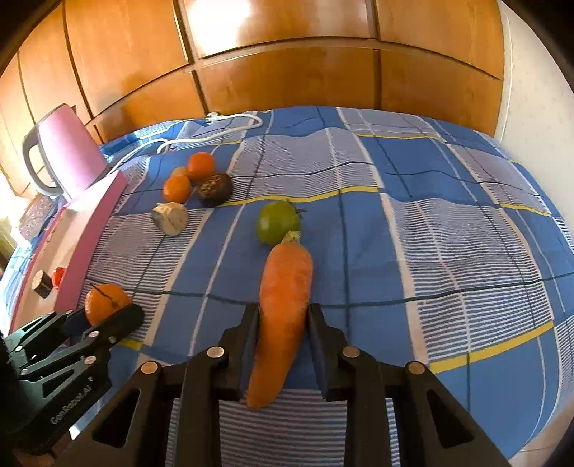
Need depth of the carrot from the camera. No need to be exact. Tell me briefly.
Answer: The carrot has a depth from the camera of 12cm.
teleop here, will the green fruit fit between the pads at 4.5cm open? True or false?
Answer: true
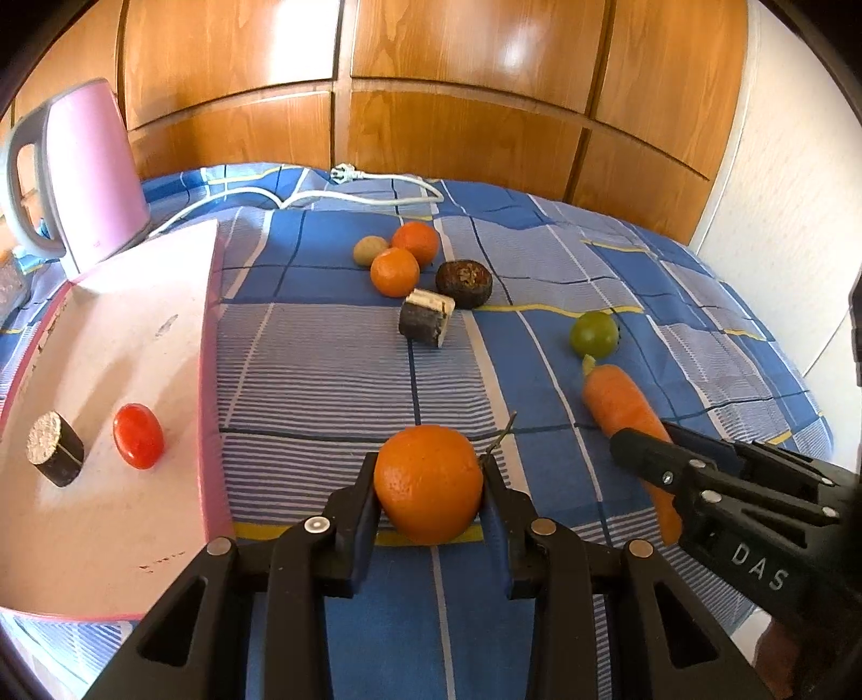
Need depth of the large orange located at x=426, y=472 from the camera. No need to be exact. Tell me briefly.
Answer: The large orange located at x=426, y=472 has a depth from the camera of 9cm.
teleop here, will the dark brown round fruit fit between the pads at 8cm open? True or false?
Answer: true
